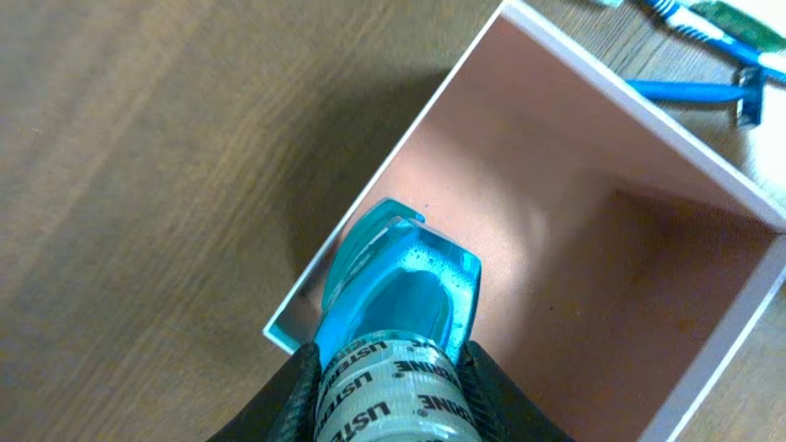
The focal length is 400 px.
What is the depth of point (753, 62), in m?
0.279
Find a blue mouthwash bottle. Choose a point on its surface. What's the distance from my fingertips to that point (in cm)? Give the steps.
Where the fingertips would meet: at (390, 363), depth ≈ 9.5 cm
Blue mouthwash bottle: at (399, 300), depth ≈ 10.1 cm
Ahead = object depth - fingertip depth = 10.1 - 9.5 = 0.6 cm
Right of the fingertips ≈ 0.2 cm
Down from the fingertips ≈ -1.4 cm
Distance = √(ahead² + right² + down²) = √(0.6² + 0.2² + (-1.4)²) = 1.5 cm
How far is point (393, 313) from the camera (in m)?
0.100
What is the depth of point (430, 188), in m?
0.273
